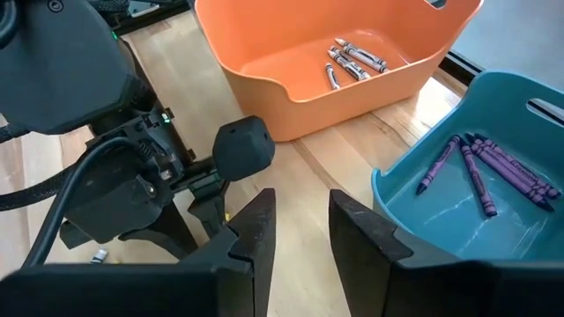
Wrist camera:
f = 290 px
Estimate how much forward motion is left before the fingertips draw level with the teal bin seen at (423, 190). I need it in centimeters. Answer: It's 16.4 centimeters.
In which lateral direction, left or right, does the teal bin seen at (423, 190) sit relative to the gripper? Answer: right
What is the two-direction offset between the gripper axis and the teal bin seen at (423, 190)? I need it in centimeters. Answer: It's 13.5 centimeters right and 7.8 centimeters down in the gripper's frame.
